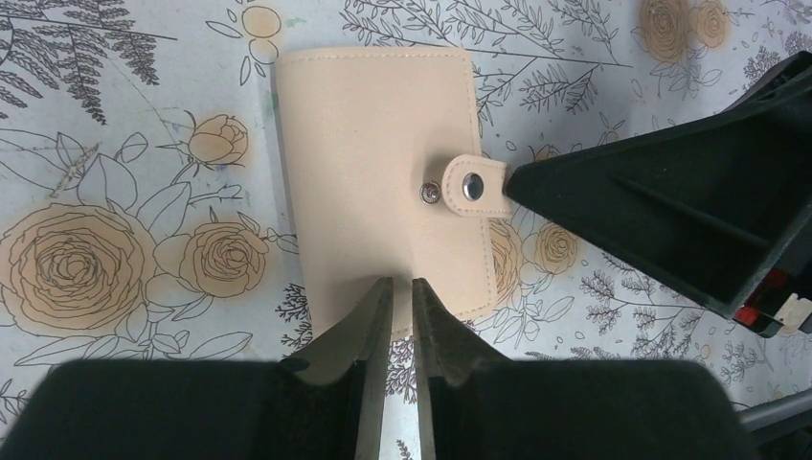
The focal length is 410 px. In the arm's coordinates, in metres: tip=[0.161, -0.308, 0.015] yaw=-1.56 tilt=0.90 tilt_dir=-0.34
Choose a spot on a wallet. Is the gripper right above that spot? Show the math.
Wallet: pixel (395, 184)
Going straight down, the gripper lands at: (386, 279)
Offset right in the image ≈ -0.003 m
Offset up in the image ≈ 0.037 m
Image right, in the arm's axes = (cos(yaw), sin(yaw)) = (cos(-1.56), sin(-1.56)) = (0.011, -1.000)
Image up, in the arm's axes = (-sin(yaw), cos(yaw)) = (1.000, 0.011)
Move = offset right * image right + offset up * image up = -0.003 * (0.011, -1.000) + 0.037 * (1.000, 0.011) = (0.037, 0.003) m
Target = tip + move = (0.161, -0.308) + (0.037, 0.003) = (0.198, -0.305) m
Distance to move = sqrt(0.037^2 + 0.003^2) = 0.037 m
Lined up (within 0.02 m)? 0.037 >= 0.02, so no
